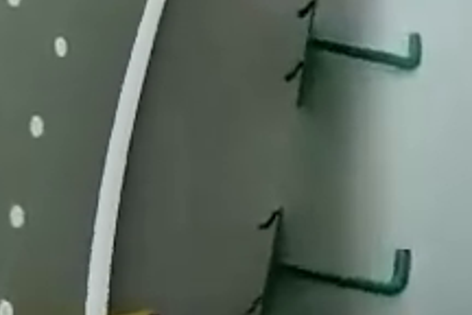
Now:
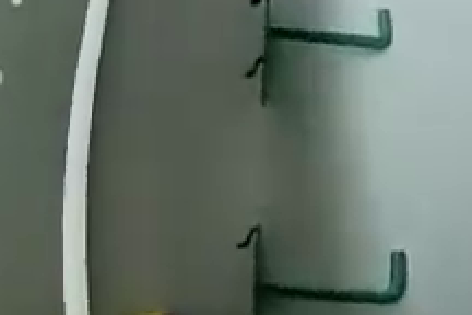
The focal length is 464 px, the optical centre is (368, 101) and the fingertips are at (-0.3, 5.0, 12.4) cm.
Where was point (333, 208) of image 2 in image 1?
[350, 203]
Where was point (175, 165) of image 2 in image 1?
[211, 150]
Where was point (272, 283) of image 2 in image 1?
[287, 263]
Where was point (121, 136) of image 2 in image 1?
[164, 120]
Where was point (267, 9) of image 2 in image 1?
[311, 22]
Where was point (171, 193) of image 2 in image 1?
[204, 175]
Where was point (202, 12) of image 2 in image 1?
[252, 17]
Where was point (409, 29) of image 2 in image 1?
[438, 53]
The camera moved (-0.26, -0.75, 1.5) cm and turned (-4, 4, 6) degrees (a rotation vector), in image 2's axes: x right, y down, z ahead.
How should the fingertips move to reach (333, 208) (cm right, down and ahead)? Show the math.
Match in image 1: (350, 203)
Lens distortion: small
Without the rotation = (350, 203) rotated by (4, -4, -6) degrees = (327, 173)
Shift in y = 173 - 208 = -35 px
Pixels from centre = 173 - 101 = 72 px
Depth = (focal length * move down - pixels from centre * move ahead) / shift = (464 * (-0.75) - 72 * 1.5) / (-35) = (-348 - 108) / (-35) = -456 / (-35) = 13.0 cm
Right of the camera = (x - centre x) * depth / focal length = (333 - 368) * 13.0 / 464 = -1.0 cm
Down from the camera = (y - centre y) * depth / focal length = (208 - 101) * 13.0 / 464 = 3.0 cm
Offset = (right, down, depth) - fingertips = (-1.0, 3.0, 13.0) - (-0.3, 5.0, 12.4) = (-0.7, -2.0, 0.6) cm
Would closing now pinch that exact spot? no
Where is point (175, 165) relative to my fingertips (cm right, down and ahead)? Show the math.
Match in image 1: (211, 150)
Lens distortion: large, but it has little effect on this depth
Without the rotation = (211, 150) rotated by (4, -4, -6) degrees = (180, 136)
Shift in y = 136 - 165 = -29 px
Pixels from centre = 136 - 101 = 35 px
Depth = (focal length * move down - pixels from centre * move ahead) / shift = (464 * (-0.75) - 35 * 1.5) / (-29) = (-348 - 52.5) / (-29) = -400.5 / (-29) = 13.8 cm
Right of the camera: about -6.2 cm
Down from the camera: about 2.0 cm
Offset = (right, down, depth) - fingertips = (-6.2, 2.0, 13.8) - (-0.3, 5.0, 12.4) = (-5.9, -3.0, 1.4) cm
Would closing now pinch that exact spot? no
